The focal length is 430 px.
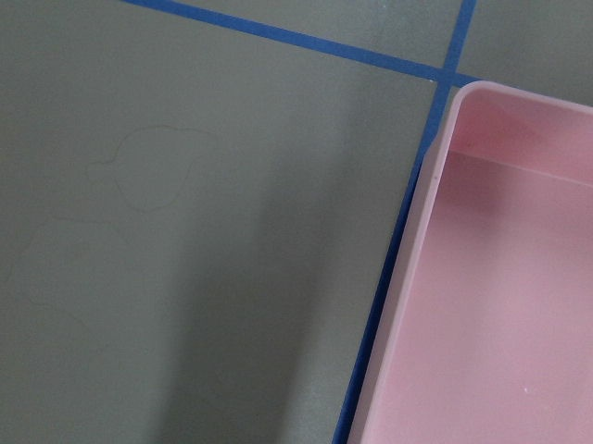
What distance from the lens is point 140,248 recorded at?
13.13 inches

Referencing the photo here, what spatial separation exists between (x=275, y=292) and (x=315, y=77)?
0.168 meters

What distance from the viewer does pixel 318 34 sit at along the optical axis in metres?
0.330

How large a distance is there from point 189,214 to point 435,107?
20.3 cm

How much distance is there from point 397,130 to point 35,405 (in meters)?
0.353

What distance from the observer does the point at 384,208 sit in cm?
32.0

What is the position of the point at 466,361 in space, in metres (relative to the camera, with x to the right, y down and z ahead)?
(0.122, 0.101, 0.308)

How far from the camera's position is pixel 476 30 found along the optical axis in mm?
321

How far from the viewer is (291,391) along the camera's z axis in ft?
1.049

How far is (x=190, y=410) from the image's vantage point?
12.81 inches

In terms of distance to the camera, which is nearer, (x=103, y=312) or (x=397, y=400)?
(x=397, y=400)

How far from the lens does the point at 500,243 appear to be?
310 mm

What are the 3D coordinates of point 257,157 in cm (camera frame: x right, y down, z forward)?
(-3.1, -4.9, 32.9)

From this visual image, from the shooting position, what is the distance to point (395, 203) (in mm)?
320

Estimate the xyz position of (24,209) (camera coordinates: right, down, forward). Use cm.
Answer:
(-21.8, -0.9, 34.2)

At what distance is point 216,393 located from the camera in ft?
1.064

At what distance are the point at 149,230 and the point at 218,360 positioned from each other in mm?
113

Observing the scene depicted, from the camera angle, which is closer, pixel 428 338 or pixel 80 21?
pixel 428 338

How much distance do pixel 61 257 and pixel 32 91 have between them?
0.451 feet

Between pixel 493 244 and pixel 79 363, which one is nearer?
pixel 493 244

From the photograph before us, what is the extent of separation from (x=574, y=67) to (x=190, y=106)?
0.948 ft
